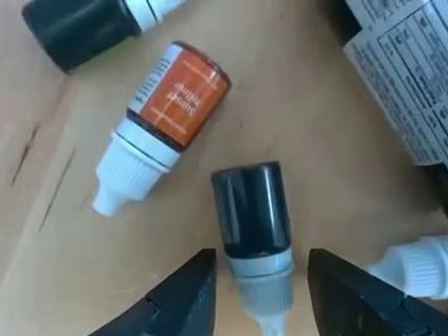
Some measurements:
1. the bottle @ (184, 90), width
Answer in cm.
1.6 cm.
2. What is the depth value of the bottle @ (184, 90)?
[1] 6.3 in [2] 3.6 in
[2]
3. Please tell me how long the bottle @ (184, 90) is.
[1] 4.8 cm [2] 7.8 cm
[1]
